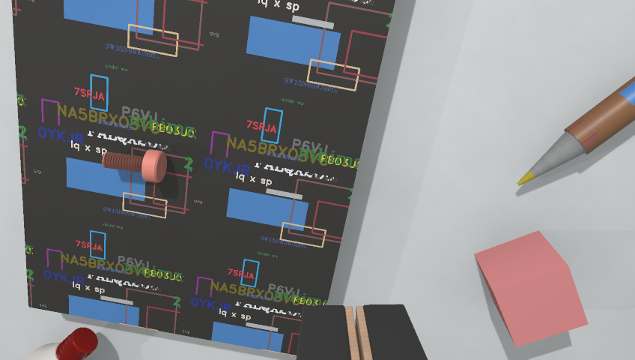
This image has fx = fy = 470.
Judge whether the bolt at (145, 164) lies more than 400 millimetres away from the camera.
No
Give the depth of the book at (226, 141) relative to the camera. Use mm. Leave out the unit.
224
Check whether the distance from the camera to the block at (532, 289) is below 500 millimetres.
Yes
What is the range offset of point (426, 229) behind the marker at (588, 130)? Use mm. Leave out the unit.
39
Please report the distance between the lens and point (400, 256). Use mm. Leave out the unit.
265
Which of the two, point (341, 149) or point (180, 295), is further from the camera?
point (180, 295)
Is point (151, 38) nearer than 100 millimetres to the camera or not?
No
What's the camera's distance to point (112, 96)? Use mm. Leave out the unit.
219
